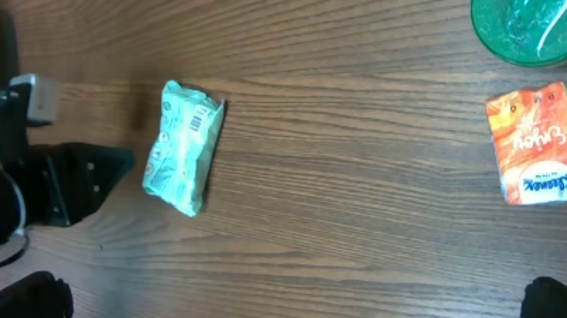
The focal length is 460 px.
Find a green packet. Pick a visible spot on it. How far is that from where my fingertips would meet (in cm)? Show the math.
Where the fingertips would meet: pixel (302, 299), depth ≈ 9.5 cm
Green packet: pixel (177, 167), depth ≈ 48.0 cm
Forward = object depth − fingertip depth = 48.0 − 9.5 = 38.5 cm
Right of the fingertips ≈ -13.2 cm
Down from the fingertips ≈ 0.4 cm
Total distance = √(forward² + right² + down²) = √(38.5² + (-13.2)² + 0.4²) = 40.7 cm
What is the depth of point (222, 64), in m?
0.459
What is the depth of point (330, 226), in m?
0.413
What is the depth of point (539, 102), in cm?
29.1
